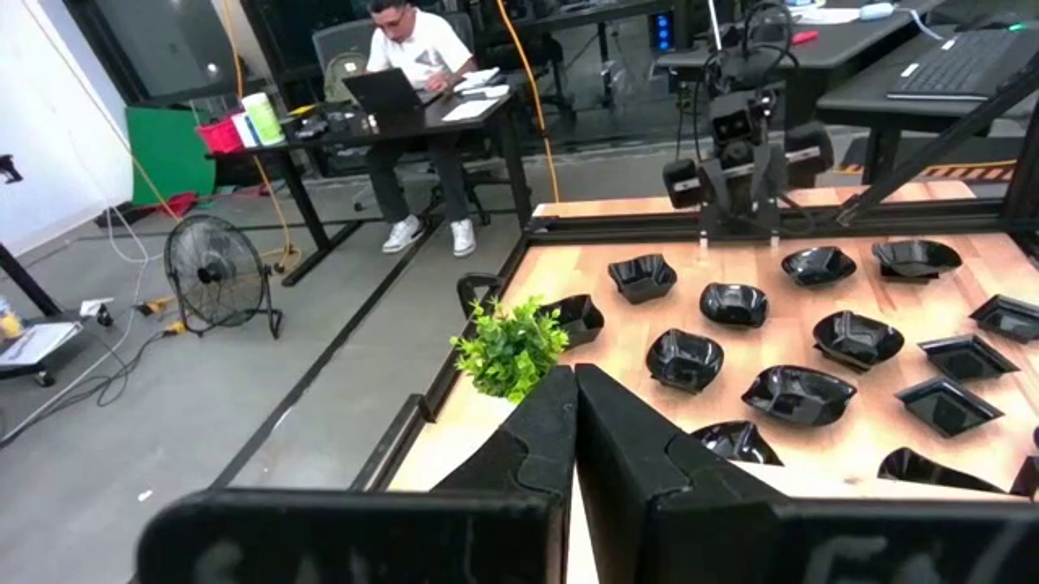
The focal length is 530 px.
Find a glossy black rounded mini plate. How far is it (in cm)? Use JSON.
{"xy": [687, 356], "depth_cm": 59.9}
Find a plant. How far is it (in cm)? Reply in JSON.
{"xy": [510, 354], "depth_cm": 54.6}
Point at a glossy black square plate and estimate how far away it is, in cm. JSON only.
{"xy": [939, 399], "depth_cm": 51.2}
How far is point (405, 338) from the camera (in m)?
2.08
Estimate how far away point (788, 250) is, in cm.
81.0
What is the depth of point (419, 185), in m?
3.29
